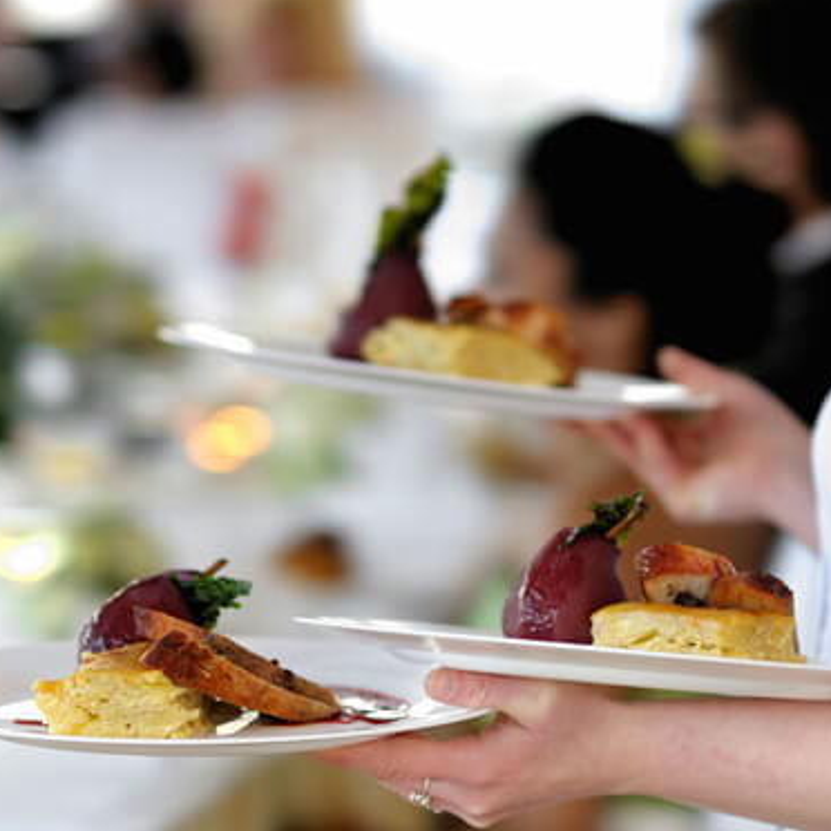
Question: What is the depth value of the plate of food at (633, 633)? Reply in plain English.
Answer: It's roughly 1.18 m from the lens.

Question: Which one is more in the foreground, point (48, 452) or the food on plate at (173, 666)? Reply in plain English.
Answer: Closer: the food on plate at (173, 666)

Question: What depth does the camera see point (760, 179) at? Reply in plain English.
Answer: 2.64 m, roughly.

